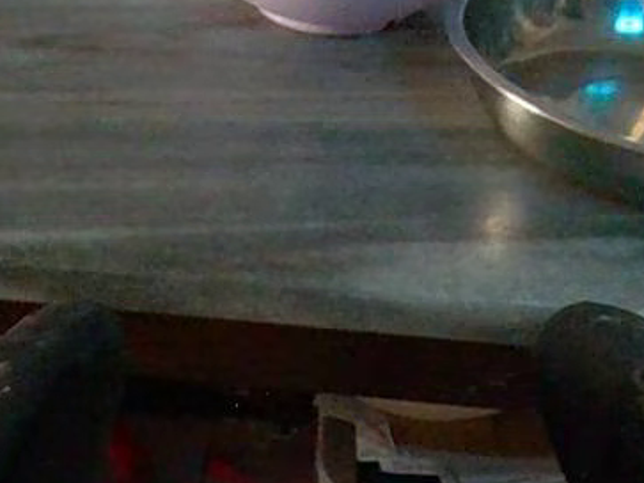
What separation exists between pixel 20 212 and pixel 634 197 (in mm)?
169

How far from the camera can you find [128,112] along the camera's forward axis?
0.779 ft

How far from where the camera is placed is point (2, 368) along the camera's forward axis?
7.3cm

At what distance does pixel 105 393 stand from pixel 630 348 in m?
0.06

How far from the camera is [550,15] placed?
268mm

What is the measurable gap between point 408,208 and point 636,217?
63 mm

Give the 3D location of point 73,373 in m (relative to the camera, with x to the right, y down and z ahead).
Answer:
(-0.028, 0.015, 0.080)

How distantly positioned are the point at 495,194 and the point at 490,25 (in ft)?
0.24

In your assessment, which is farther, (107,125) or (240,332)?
(107,125)

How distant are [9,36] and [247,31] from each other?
90mm

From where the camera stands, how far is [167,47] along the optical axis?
0.886ft

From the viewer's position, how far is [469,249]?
19.6cm

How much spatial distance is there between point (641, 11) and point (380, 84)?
9.9 centimetres

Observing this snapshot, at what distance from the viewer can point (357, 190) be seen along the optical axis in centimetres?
21.2

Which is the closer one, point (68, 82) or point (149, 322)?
point (149, 322)

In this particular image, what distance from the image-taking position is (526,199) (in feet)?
0.69

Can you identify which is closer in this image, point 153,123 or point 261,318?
point 261,318

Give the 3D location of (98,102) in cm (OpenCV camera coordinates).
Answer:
(-7.4, -4.6, 24.1)

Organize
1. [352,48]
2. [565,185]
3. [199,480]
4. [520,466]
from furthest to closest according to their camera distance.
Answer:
1. [199,480]
2. [520,466]
3. [352,48]
4. [565,185]

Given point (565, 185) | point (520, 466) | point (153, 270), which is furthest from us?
point (520, 466)

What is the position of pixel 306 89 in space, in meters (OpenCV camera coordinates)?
(-0.006, -0.052, 0.252)

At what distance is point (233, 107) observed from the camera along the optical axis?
24.2 cm

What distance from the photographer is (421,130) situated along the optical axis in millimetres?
236
